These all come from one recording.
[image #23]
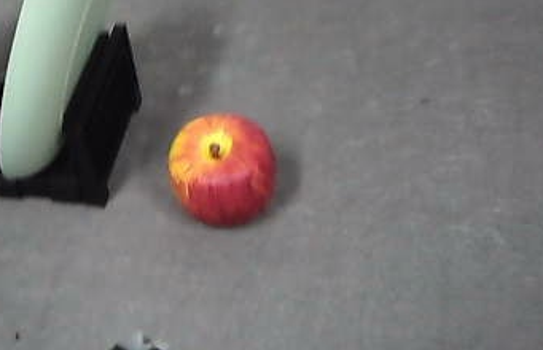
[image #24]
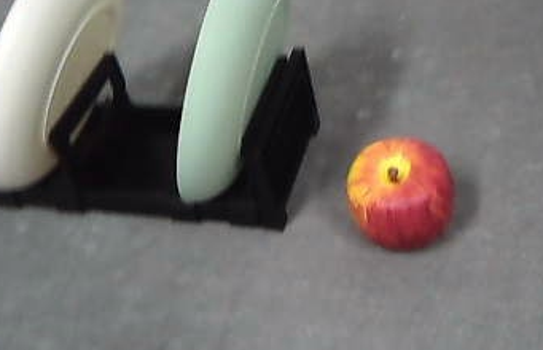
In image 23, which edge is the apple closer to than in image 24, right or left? left
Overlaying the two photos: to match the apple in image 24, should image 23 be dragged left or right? right
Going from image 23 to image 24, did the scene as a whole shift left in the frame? no
